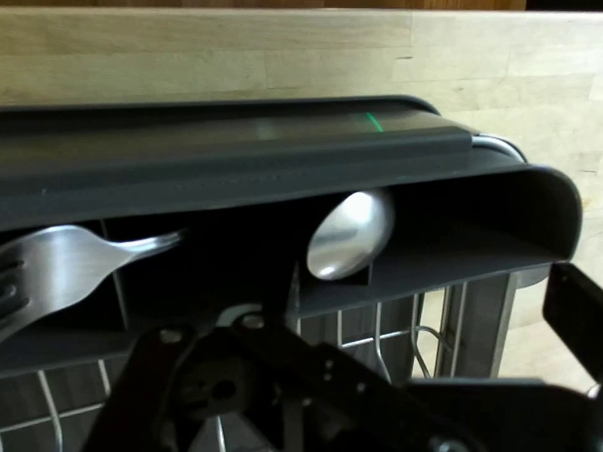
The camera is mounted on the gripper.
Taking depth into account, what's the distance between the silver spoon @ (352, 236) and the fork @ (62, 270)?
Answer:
93 mm
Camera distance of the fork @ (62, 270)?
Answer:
139 mm
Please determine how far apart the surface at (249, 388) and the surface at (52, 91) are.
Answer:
213 mm
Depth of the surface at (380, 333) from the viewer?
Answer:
341 mm
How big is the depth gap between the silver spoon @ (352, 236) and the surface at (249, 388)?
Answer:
52 mm
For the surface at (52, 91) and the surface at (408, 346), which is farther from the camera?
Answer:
the surface at (408, 346)
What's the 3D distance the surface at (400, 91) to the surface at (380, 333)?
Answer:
175 mm
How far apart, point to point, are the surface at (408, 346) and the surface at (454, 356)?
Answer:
42 mm
